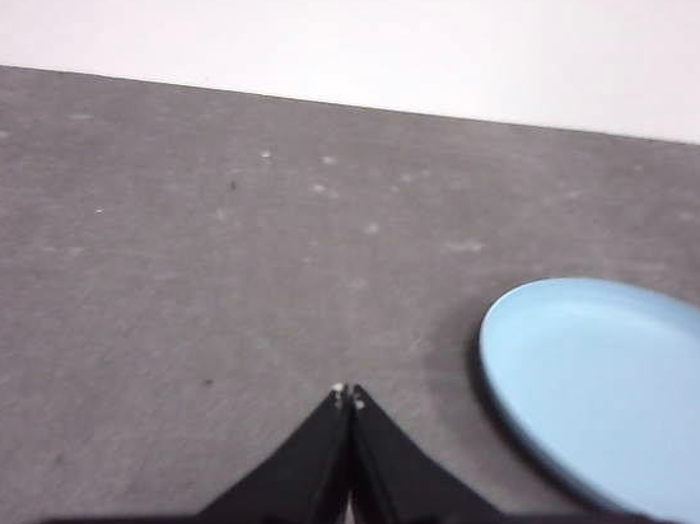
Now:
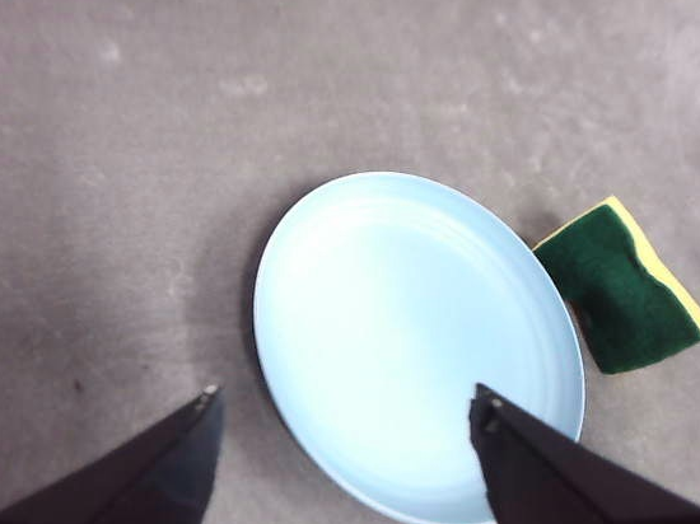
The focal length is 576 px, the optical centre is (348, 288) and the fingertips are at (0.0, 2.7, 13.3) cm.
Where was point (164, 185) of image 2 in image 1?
[407, 293]
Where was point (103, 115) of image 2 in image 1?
[366, 256]
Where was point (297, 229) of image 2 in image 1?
[513, 312]
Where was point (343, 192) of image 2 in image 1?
[553, 291]
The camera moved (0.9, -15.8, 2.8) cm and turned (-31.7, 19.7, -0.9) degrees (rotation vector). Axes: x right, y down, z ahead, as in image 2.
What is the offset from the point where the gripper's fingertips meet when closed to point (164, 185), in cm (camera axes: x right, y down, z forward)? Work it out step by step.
Same point in image 1: (407, 293)
Lens distortion: small
With the camera's turn undone = (407, 293) rotated by (31.7, -19.7, 0.9) degrees = (196, -70)
Parallax in y = -70 - 185 = -255 px
Pixels from centre = -70 - 288 = -358 px
Depth = (focal length * move down - pixels from centre * move ahead) / parallax = (576 * (-15.8) - (-358) * 2.8) / (-255) = (-9100.8 - (-1002.4)) / (-255) = -8098.4 / (-255) = 31.8 cm
Right of the camera = (x - centre x) * depth / focal length = (164 - 348) * 31.8 / 576 = -10.2 cm
Down from the camera = (y - centre y) * depth / focal length = (185 - 288) * 31.8 / 576 = -5.7 cm
From the fingertips = (right, down, depth) - fingertips = (-10.2, -5.7, 31.8) - (0.0, 2.7, 13.3) = (-10.2, -8.4, 18.5) cm
Between the fingers? no
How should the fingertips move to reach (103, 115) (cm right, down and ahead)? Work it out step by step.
Same point in image 1: (366, 256)
Lens distortion: small
With the camera's turn undone = (366, 256) rotated by (31.7, -19.7, 0.9) degrees = (140, -133)
Parallax in y = -133 - 115 = -248 px
Pixels from centre = -133 - 288 = -421 px
Depth = (focal length * move down - pixels from centre * move ahead) / parallax = (576 * (-15.8) - (-421) * 2.8) / (-248) = (-9100.8 - (-1178.8)) / (-248) = -7922 / (-248) = 31.9 cm
Right of the camera ≈ -13.4 cm
Down from the camera ≈ -9.5 cm
From the fingertips = (right, down, depth) - fingertips = (-13.4, -9.5, 31.9) - (0.0, 2.7, 13.3) = (-13.4, -12.2, 18.6) cm
Between the fingers? no
